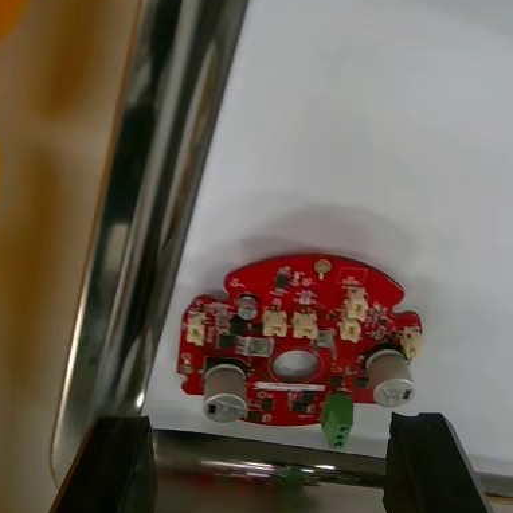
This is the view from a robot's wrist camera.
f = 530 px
Give the depth of the green connector at pixel (337, 412) relative to the camera.

approx. 8 inches

Tell me the distance from the viewpoint to the circuit board at pixel (333, 317).

approx. 8 inches

